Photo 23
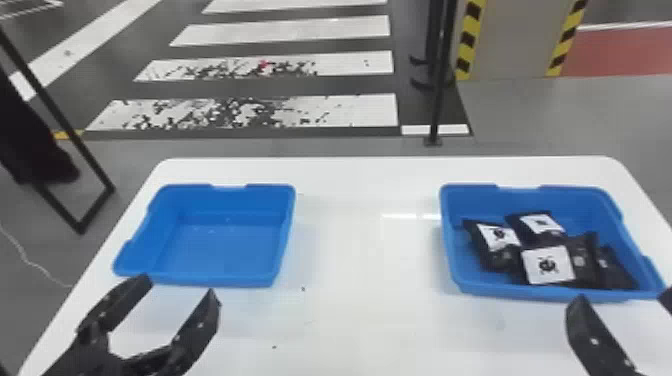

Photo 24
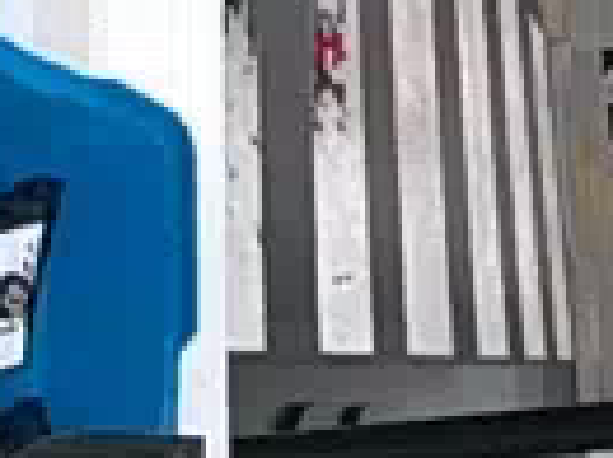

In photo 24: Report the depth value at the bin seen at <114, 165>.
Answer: 57 centimetres
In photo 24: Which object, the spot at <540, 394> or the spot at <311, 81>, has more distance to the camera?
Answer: the spot at <540, 394>
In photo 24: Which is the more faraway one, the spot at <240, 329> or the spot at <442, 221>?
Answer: the spot at <442, 221>
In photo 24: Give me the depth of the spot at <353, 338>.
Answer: 307 centimetres
